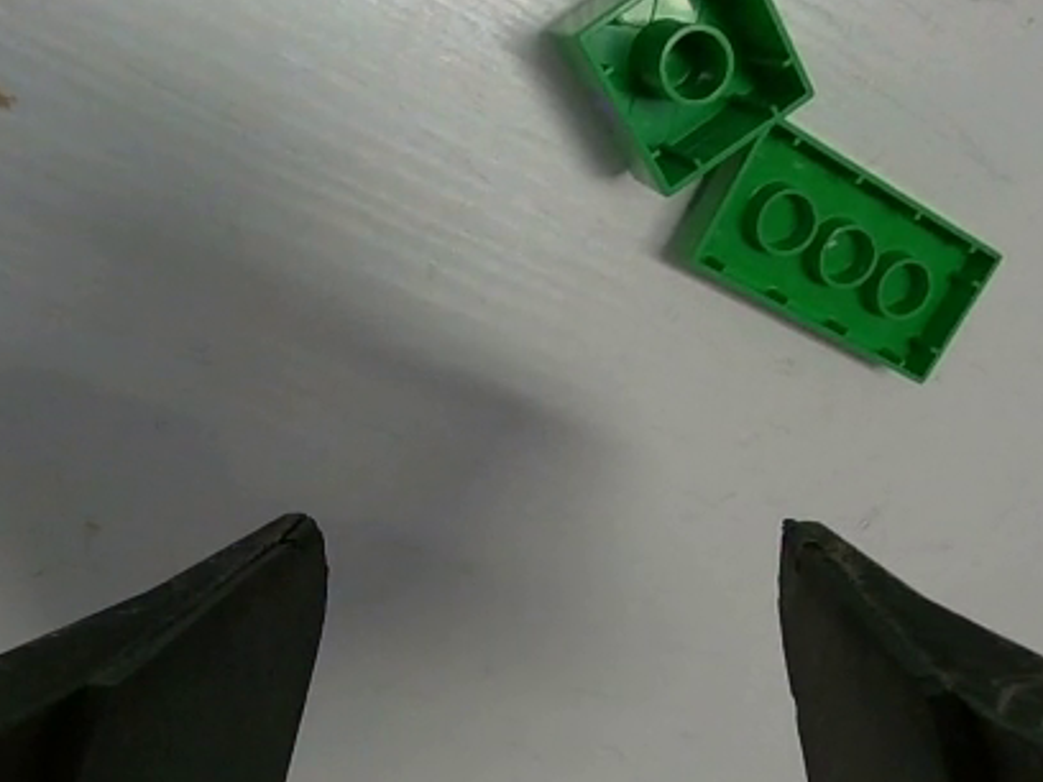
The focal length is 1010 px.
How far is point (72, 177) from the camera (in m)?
0.167
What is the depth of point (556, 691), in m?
0.238
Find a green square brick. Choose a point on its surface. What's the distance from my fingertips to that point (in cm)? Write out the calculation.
Where the fingertips would meet: pixel (548, 541), depth: about 14.9 cm
Green square brick: pixel (686, 54), depth: about 17.1 cm
Forward = object depth - fingertip depth = 17.1 - 14.9 = 2.2 cm
Right of the fingertips: about 2.3 cm
Down from the fingertips: about -8.1 cm
Total distance = sqrt(forward^2 + right^2 + down^2) = sqrt(2.2^2 + 2.3^2 + (-8.1)^2) = 8.7 cm
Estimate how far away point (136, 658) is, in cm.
9.1
